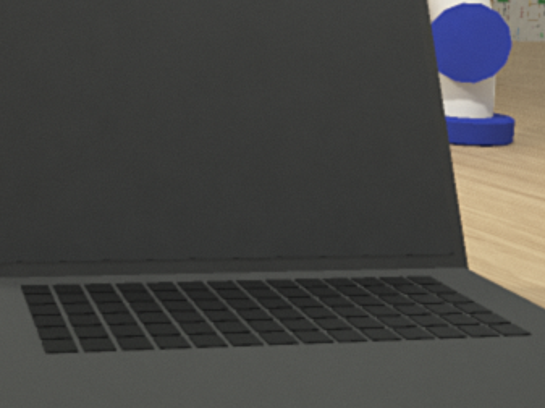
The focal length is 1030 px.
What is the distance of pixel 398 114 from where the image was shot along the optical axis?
0.731 metres

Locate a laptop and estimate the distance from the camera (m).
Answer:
[235, 232], 0.671 m

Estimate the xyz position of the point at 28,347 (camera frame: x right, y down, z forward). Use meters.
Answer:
(-0.120, 0.071, 0.503)

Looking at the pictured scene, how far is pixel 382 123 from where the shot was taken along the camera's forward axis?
72.5 centimetres

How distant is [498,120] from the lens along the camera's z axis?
4.594 ft

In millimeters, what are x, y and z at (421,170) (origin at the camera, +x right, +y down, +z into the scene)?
(101, -23, 726)

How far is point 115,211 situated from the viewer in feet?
2.120

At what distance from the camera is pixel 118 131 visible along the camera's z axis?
0.658 m

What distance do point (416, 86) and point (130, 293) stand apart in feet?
0.878

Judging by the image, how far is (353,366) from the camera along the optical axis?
1.697 feet

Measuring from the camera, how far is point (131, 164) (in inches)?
25.85

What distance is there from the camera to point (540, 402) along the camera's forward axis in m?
0.494

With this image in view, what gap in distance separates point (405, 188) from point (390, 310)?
13.2 cm
